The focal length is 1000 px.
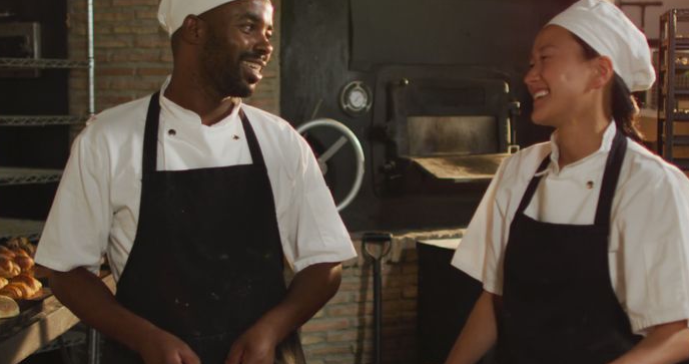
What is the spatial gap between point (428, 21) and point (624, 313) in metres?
3.67

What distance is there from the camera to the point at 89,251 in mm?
2168

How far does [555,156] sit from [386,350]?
343 cm

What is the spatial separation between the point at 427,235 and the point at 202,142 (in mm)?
3174

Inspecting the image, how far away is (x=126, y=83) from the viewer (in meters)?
5.32

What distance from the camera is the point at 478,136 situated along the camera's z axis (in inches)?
219

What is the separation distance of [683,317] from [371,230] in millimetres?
3576

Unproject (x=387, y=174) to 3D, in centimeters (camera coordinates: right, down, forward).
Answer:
(23, -4, 535)

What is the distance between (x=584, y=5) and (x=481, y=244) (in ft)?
1.88

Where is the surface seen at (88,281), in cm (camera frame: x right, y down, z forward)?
(-55, 22, 216)

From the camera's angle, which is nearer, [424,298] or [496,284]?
[496,284]

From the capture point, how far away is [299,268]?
234cm

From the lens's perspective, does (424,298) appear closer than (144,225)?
No

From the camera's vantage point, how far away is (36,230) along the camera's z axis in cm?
496

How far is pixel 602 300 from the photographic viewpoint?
2.00 m

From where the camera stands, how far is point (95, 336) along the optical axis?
12.8ft

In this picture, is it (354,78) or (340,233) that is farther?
(354,78)

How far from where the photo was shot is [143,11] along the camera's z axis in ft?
17.3

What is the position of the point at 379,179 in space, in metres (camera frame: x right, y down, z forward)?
(0.19, -0.01, 5.36)

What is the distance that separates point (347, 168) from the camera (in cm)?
527

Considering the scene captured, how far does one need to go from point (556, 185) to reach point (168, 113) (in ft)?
2.90
